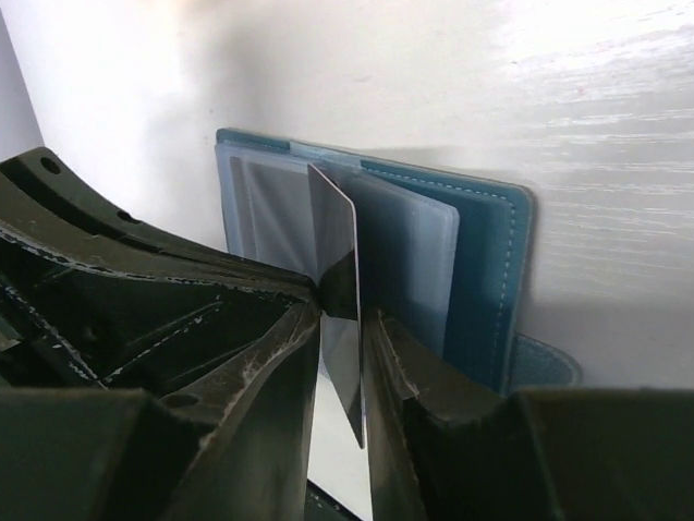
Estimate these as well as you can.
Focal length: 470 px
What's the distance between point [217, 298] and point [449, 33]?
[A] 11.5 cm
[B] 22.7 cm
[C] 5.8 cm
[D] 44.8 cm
[A]
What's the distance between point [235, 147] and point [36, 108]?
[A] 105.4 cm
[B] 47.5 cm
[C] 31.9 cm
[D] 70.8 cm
[B]
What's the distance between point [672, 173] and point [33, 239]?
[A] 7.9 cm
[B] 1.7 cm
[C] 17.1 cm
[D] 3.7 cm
[C]
